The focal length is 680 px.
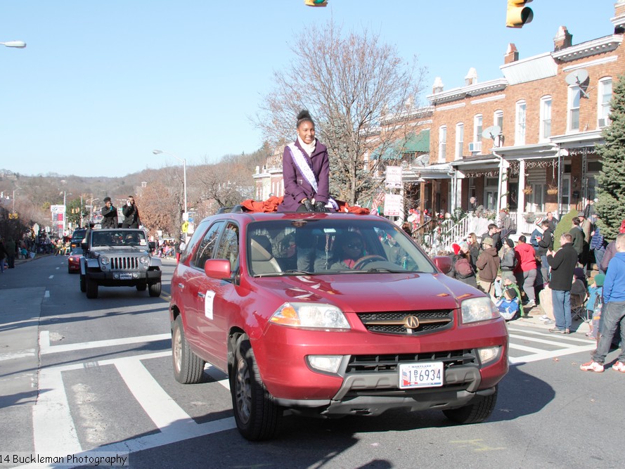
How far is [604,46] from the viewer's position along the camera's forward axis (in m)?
23.9

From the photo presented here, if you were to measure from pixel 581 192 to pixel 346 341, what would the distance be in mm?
22799

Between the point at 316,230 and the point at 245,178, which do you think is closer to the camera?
the point at 316,230

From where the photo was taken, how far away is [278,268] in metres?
5.79

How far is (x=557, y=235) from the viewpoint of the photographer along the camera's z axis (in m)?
21.0

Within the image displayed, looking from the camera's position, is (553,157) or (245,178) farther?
(245,178)

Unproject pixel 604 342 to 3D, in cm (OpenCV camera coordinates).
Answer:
(366, 135, 845)

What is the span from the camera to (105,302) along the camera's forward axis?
17.1m

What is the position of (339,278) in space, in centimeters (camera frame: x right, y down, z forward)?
(22, 36, 551)

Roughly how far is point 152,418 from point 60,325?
7.33m

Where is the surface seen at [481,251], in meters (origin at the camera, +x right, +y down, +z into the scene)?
(3.99, 0.40, 15.96)

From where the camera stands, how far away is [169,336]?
1120 cm

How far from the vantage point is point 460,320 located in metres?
5.04

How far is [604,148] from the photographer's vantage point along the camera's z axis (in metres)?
18.6

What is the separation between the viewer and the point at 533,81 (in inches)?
1100

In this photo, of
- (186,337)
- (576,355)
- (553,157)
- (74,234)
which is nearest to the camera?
(186,337)

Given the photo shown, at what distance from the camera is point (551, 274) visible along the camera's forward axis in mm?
12455

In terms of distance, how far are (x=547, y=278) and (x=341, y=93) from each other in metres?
12.3

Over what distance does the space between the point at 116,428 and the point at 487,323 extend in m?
3.26

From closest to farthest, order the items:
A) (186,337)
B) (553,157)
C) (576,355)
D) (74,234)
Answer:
(186,337) → (576,355) → (553,157) → (74,234)

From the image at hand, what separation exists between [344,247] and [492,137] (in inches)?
968

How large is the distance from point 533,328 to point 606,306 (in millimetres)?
4902
